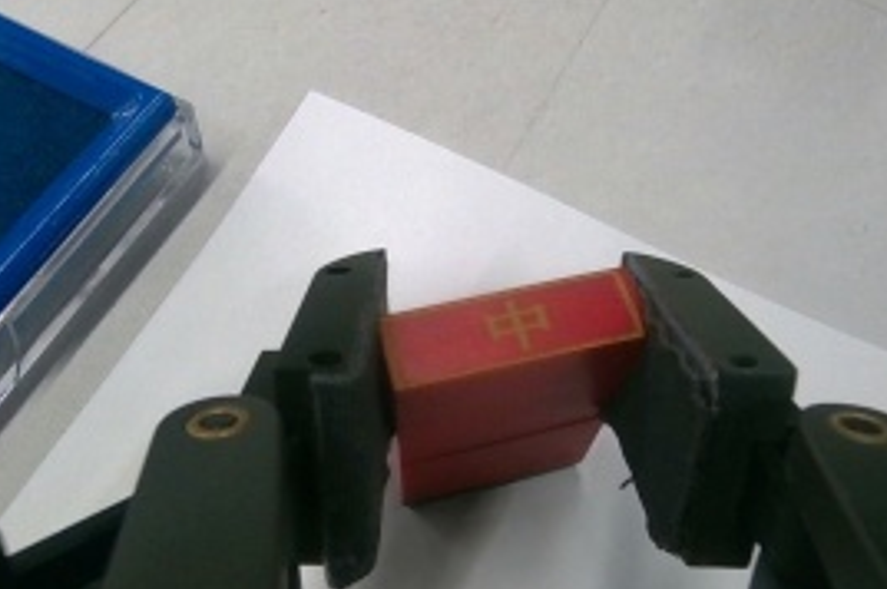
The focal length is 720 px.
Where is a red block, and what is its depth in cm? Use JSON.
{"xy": [504, 385], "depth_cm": 8.4}
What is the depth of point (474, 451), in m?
0.104
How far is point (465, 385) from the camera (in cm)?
8.1
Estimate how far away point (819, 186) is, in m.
0.157
